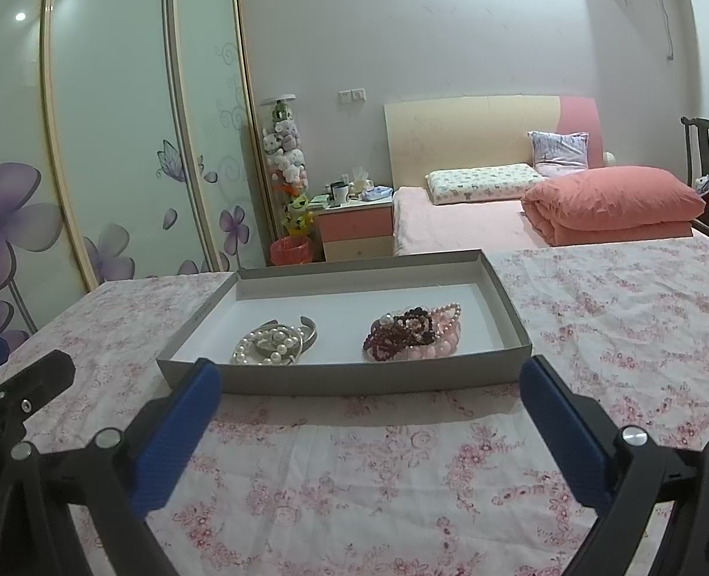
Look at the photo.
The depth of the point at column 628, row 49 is 5.3 ft.
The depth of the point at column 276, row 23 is 6.3 ft.
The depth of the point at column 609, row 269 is 1.3 ft.
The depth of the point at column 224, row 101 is 6.0 ft.
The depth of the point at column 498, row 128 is 6.6 ft.
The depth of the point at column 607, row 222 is 3.3 ft.
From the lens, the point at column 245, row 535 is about 0.6 ft away.
